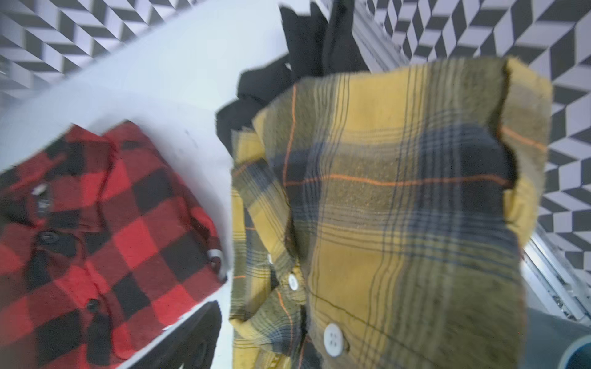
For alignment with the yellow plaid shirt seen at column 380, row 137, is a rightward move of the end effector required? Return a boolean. True
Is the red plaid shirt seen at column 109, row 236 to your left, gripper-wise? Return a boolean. True
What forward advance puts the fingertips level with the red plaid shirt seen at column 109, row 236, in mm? Around 96 mm.
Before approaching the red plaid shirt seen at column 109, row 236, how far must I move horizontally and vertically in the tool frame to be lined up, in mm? Left: 188 mm, down: 43 mm.
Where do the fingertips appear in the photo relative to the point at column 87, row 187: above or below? Below.
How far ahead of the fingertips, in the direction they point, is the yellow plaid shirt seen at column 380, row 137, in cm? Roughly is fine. Around 4 cm.
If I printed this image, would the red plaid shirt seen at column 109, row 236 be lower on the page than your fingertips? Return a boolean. False.
